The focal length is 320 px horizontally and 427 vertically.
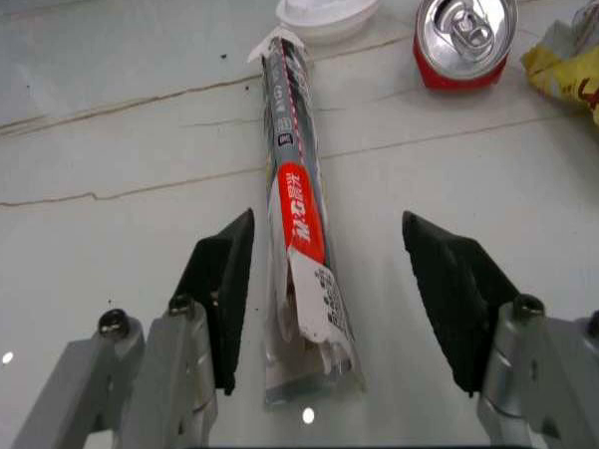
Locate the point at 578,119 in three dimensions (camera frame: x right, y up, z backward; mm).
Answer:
(152, 43, -175)

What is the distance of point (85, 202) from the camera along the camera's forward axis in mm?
207

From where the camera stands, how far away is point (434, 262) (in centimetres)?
10.3

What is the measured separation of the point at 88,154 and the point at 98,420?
222mm

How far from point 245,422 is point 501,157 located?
15.9 centimetres

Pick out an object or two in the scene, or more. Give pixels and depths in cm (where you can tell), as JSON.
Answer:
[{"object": "white lid", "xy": [327, 5]}, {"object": "red can", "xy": [464, 35], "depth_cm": 19.1}, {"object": "crumpled yellow wrapper", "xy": [577, 60], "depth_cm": 16.7}]

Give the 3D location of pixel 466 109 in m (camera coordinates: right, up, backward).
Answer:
(0.102, 0.053, -0.197)

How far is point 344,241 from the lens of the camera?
0.507ft

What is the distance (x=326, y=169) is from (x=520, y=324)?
0.125 meters

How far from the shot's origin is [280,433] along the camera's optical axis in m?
0.112

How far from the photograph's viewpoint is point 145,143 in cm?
23.6

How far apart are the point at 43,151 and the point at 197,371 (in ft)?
0.873

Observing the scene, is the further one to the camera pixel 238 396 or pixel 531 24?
pixel 531 24

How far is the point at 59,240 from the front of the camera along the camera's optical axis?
0.627 feet

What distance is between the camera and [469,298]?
0.275 ft

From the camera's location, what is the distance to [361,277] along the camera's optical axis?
142 mm

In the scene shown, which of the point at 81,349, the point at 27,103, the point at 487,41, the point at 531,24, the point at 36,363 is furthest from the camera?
the point at 27,103

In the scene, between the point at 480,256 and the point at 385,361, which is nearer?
the point at 480,256
